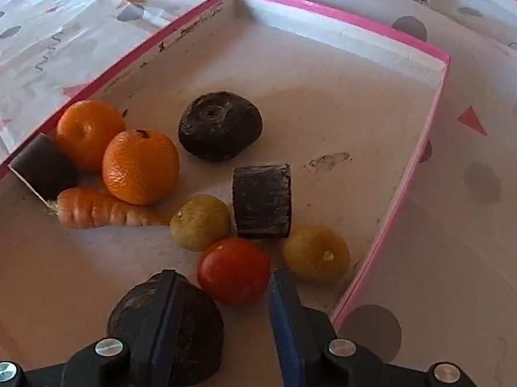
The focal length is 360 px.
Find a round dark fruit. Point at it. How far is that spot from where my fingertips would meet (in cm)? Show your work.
Where the fingertips would meet: at (227, 283), depth ≈ 12.9 cm
Round dark fruit: at (220, 124), depth ≈ 18.2 cm
Forward = object depth - fingertip depth = 18.2 - 12.9 = 5.3 cm
Right of the fingertips ≈ -0.3 cm
Down from the fingertips ≈ -6.8 cm
Distance = √(forward² + right² + down²) = √(5.3² + (-0.3)² + (-6.8)²) = 8.6 cm
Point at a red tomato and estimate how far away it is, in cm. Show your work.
Position in the image: (233, 271)
Edges: (225, 302), (241, 238)
Apparent size = √((241 - 225)² + (302 - 238)²) = 66 px
Real size ≈ 2.7 cm
Distance = focal length × real size / apparent size = 360 × 2.7 / 66 = 14.7 cm
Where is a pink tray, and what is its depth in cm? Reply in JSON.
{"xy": [346, 90], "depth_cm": 22.1}
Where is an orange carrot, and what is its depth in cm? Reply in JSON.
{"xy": [82, 208], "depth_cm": 16.9}
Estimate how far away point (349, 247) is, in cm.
16.1
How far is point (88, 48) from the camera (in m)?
0.297
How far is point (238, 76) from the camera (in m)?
0.238
